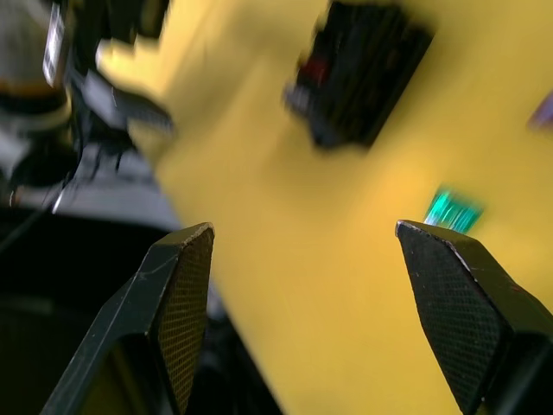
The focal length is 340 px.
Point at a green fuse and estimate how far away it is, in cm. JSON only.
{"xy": [452, 212], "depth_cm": 13.6}
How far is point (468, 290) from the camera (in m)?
0.066
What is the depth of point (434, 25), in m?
0.156
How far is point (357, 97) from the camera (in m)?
0.158
